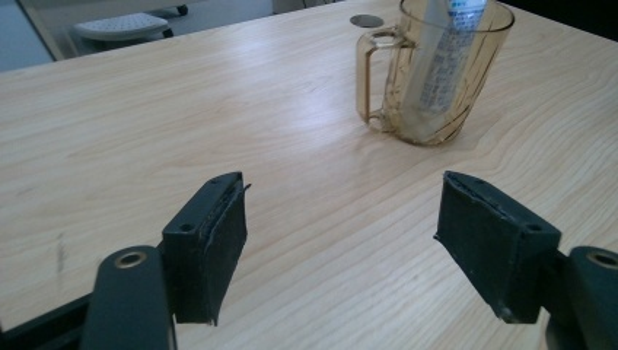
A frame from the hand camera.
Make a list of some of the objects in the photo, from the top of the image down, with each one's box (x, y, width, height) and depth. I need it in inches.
- amber plastic mug: [357, 0, 158, 146]; 8.8 in
- white tube: [401, 0, 86, 134]; 8.5 in
- gray office chair: [74, 6, 114, 36]; 64.5 in

